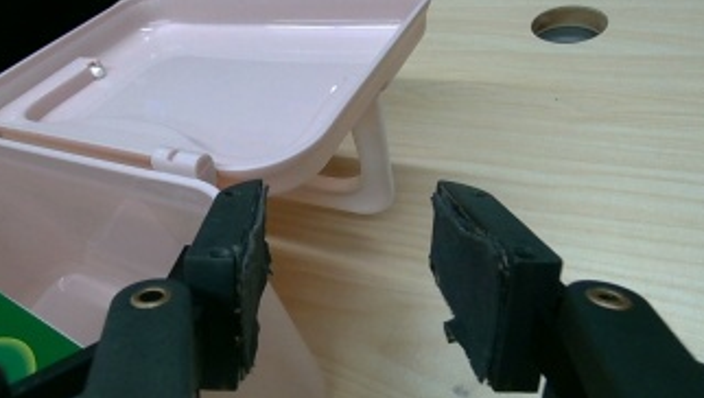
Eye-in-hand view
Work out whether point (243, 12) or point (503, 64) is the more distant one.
point (503, 64)

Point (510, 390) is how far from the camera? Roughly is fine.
8 cm

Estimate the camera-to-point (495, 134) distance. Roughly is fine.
30 cm

